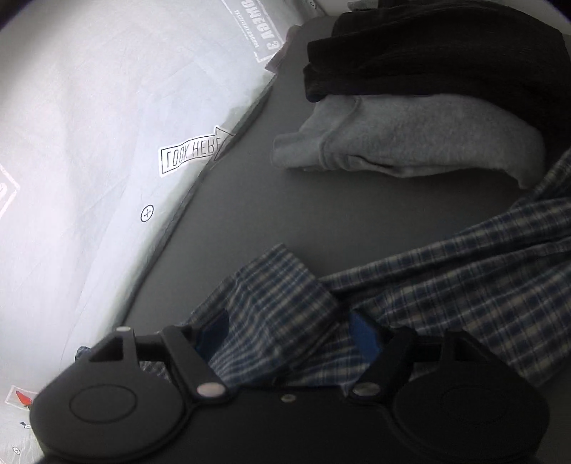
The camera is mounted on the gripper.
Looking at point <454, 322> and point <441, 96>, the camera sits closer to point <454, 322>.
Looking at point <419, 301> and point <374, 137>, the camera sits closer to point <419, 301>.
Looking at point <112, 229> and point <320, 144>, the camera sits closer to point <320, 144>.
Point <130, 155> has a depth from the camera of 0.333 m.
The real-world distance between point <419, 301> and point <130, 155> is approximately 0.412 m.
The vector from point <374, 137> to point <112, 229> has a length of 0.389 m.
The Euclidean distance from point <320, 144> to point <454, 322> measures 0.186 m.
